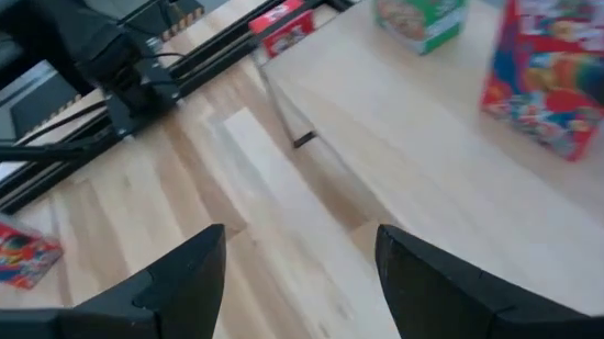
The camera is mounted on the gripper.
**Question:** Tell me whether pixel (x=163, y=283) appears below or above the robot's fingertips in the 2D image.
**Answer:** below

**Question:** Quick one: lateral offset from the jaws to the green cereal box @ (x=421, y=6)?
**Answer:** right 10.9 centimeters

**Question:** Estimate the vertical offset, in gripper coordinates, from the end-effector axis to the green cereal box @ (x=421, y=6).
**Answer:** up 8.7 centimeters

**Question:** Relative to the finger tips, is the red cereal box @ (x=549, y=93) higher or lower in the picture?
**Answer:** higher

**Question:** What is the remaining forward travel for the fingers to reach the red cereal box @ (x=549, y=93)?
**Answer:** 12.3 centimeters

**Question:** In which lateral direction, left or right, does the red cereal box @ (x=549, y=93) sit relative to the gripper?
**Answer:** right

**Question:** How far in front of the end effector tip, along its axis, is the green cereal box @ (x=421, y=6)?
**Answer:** 21.3 centimeters

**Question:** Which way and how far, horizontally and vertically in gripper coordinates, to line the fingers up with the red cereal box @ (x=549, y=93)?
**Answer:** right 16.0 centimeters; up 3.0 centimeters

